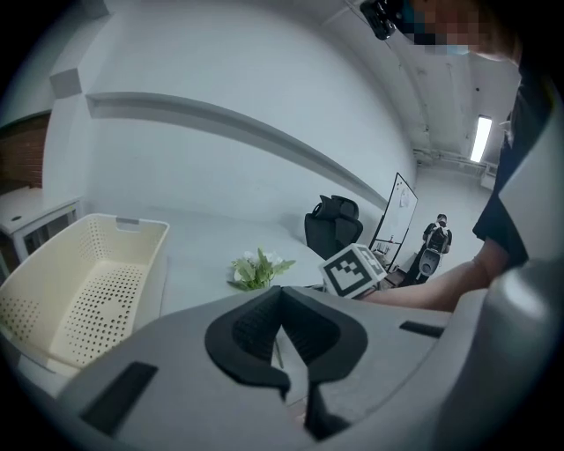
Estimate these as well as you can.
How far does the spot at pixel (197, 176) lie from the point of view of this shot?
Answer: 86.5 centimetres
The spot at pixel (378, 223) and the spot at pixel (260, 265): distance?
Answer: 285.8 centimetres
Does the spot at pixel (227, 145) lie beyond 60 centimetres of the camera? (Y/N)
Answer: Y
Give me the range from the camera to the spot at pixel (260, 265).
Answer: 35.3 centimetres
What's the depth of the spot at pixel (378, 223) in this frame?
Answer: 236.9 centimetres
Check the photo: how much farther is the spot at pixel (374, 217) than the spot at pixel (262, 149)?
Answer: 119.8 centimetres
